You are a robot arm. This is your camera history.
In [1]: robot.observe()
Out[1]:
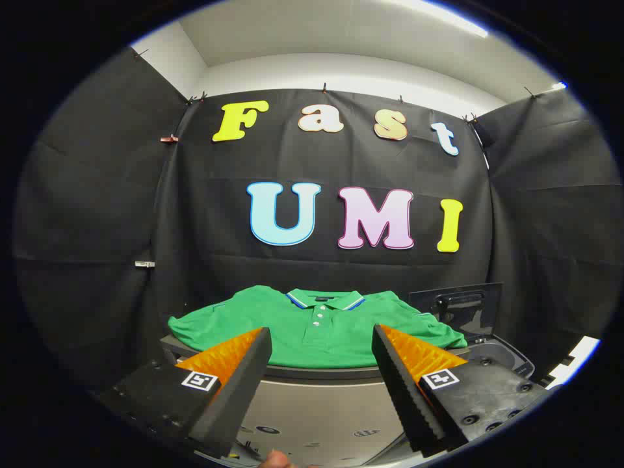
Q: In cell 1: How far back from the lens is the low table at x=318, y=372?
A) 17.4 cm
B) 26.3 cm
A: A)
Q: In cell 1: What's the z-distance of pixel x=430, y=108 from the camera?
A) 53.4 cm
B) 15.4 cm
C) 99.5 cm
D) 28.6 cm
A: C)
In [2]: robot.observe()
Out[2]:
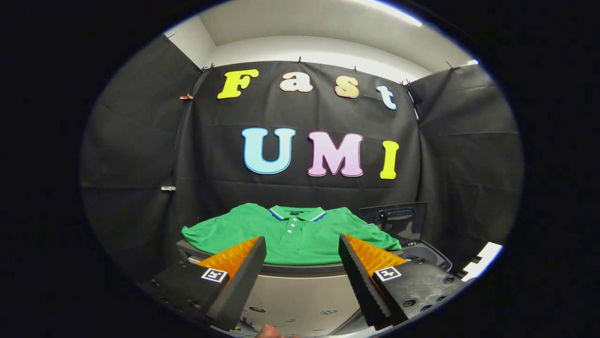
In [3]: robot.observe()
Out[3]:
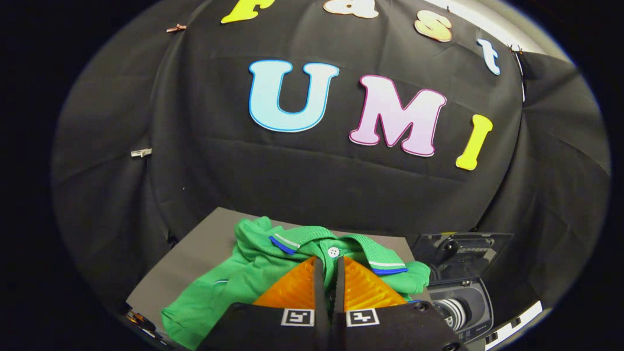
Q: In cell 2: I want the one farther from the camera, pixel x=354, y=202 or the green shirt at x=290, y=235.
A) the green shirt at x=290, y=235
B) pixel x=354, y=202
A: B)
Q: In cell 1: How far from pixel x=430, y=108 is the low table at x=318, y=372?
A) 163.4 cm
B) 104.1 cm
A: A)
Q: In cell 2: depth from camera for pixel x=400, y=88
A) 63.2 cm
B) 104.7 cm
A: B)
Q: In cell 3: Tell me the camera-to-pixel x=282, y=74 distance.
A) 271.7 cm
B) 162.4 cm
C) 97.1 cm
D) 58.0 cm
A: D)
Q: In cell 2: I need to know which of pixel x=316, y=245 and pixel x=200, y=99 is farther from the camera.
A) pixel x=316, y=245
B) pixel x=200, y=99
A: B)
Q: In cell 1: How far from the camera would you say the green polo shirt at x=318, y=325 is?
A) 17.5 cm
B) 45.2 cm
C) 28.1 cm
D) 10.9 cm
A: C)
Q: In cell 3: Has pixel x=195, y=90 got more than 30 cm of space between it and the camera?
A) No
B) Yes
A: B)
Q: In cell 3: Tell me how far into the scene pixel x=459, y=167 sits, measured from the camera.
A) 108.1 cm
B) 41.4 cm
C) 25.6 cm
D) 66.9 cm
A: D)
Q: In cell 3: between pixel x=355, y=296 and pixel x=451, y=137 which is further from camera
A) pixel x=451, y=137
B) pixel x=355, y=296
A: A)
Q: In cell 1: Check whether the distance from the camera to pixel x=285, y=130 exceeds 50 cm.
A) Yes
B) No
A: A)
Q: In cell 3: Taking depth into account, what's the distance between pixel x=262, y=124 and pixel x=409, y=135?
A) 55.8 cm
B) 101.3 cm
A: A)
